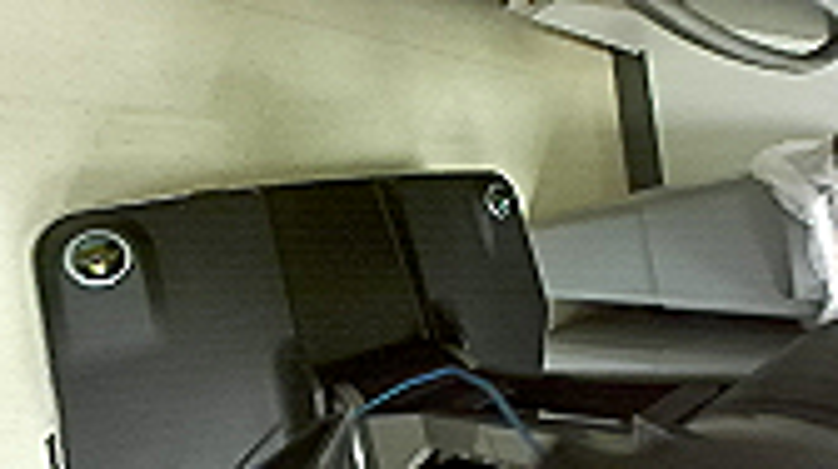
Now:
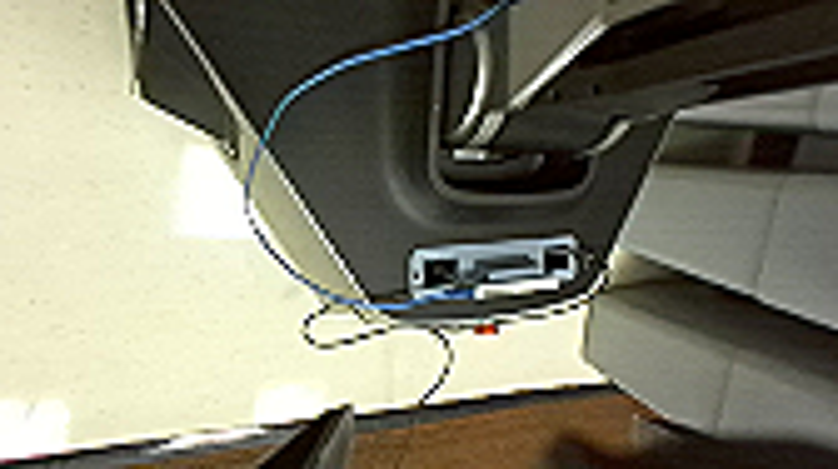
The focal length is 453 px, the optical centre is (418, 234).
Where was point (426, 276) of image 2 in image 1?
out of view
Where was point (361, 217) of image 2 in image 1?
out of view
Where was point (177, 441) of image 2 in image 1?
out of view
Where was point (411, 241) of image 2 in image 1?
out of view
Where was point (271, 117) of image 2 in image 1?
out of view
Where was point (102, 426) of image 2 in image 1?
out of view
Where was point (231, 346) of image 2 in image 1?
out of view
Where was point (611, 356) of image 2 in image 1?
out of view
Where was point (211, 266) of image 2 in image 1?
out of view
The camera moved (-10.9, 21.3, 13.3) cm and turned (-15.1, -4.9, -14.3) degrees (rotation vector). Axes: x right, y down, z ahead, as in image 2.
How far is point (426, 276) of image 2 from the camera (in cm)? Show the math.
In image 1: out of view, so can't triangulate
Depth ≈ 45.5 cm
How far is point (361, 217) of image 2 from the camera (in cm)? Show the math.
In image 1: out of view, so can't triangulate
Depth ≈ 41.4 cm
